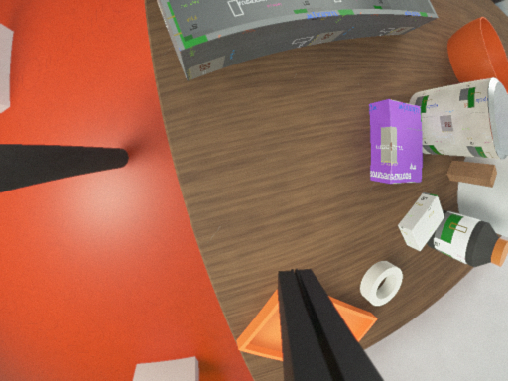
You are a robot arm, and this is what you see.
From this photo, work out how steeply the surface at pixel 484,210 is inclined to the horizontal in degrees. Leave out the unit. 88
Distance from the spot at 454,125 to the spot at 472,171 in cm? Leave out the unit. 11
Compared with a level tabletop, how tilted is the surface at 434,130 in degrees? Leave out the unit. 90
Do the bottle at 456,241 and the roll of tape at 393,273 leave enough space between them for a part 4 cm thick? yep
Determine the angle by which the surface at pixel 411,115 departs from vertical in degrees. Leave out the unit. 90
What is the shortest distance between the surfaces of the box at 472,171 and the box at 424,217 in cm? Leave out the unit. 6
